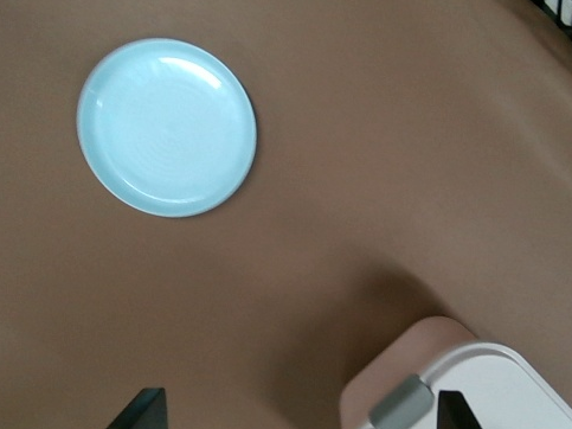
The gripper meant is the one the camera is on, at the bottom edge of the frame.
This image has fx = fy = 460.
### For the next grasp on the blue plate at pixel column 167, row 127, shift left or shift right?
Left

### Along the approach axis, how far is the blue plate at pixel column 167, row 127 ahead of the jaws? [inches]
~13.9 inches

